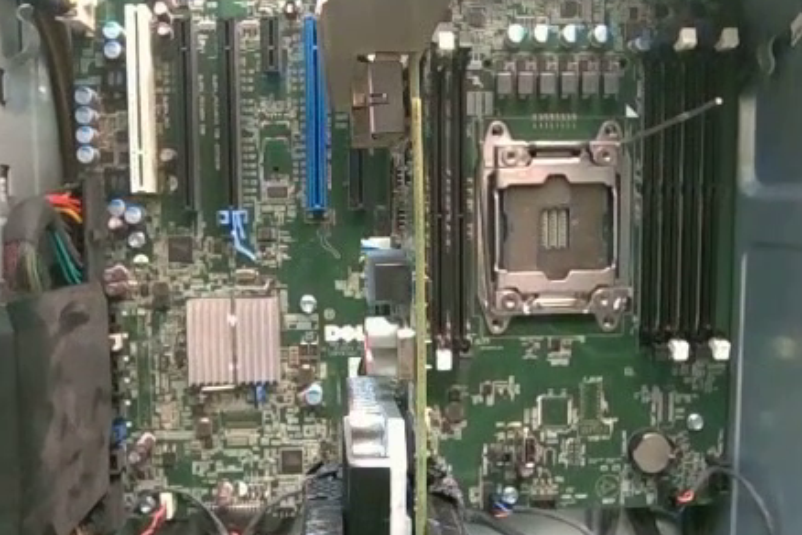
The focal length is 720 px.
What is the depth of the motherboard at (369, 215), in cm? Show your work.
True size ≈ 31.1 cm
Edge pixels: (95, 238), (732, 185)
Size in the image = √((732 - 95)² + (238 - 185)²) = 639 px
Distance = focal length × true size / size in the image = 720 × 31.1 / 639 = 35.0 cm
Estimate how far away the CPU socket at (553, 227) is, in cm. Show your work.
True size ≈ 8.4 cm
Edge pixels: (553, 141), (553, 314)
Size in the image = 314 - 141 = 173 px
Distance = focal length × true size / size in the image = 720 × 8.4 / 173 = 35.0 cm
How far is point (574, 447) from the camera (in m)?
0.36
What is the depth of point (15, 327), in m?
0.24
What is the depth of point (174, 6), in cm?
34.1
